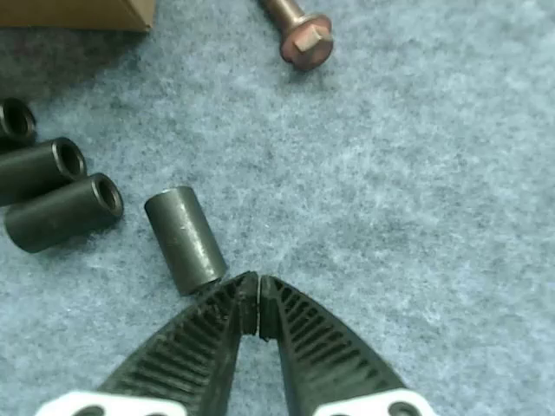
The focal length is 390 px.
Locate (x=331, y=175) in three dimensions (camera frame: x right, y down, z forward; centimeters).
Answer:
(1.6, -1.2, 14.0)

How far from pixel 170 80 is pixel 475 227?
4.90 inches

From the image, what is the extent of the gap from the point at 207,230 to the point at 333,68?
0.248 ft

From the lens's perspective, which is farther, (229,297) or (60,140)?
(60,140)

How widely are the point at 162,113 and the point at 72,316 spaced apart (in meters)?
0.082

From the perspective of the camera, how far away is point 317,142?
14.2cm

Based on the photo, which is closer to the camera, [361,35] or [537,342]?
[537,342]

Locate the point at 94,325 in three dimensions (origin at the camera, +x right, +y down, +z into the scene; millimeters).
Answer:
(-69, 42, 140)

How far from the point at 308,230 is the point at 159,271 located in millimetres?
56

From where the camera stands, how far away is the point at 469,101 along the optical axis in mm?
139

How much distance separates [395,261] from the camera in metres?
0.134

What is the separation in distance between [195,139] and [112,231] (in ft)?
0.151

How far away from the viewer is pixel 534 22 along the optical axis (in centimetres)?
14.1

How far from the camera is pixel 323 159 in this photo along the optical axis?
0.141 meters

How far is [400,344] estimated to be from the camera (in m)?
0.130

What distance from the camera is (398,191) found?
0.448 feet

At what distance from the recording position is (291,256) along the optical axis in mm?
137

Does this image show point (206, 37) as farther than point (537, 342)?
Yes

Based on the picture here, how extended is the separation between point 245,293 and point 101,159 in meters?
0.083

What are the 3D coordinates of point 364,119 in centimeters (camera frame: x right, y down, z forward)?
(2.8, -3.2, 14.2)

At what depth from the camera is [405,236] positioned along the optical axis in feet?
0.441
